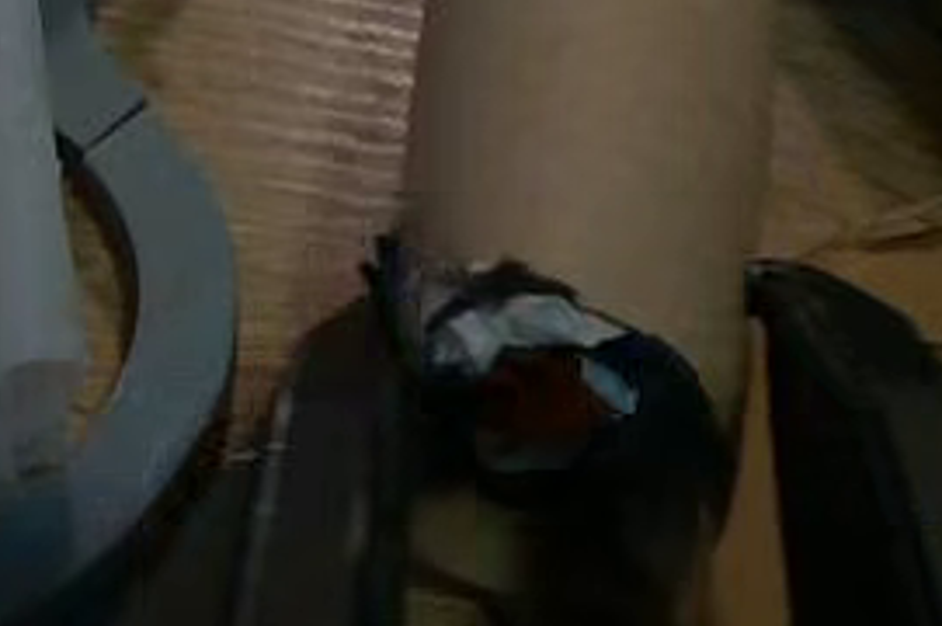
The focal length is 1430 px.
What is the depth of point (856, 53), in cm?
15.5
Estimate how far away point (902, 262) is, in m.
0.137
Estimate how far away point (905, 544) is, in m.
0.074
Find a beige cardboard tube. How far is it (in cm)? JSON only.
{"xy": [589, 144], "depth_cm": 10.1}
